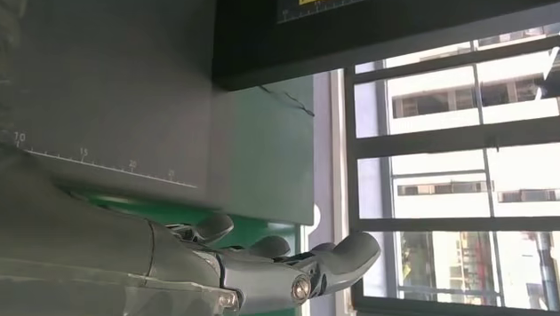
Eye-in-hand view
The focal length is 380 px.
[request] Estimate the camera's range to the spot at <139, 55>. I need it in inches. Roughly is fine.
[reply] ~14 in
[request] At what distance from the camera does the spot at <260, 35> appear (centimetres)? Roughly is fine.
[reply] ~41 cm
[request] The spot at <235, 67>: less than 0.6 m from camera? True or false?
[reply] True
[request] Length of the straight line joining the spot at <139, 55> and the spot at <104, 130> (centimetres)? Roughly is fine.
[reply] ~8 cm
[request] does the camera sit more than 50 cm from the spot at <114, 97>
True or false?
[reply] False
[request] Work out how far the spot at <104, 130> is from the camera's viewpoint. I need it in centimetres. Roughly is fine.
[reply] ~31 cm
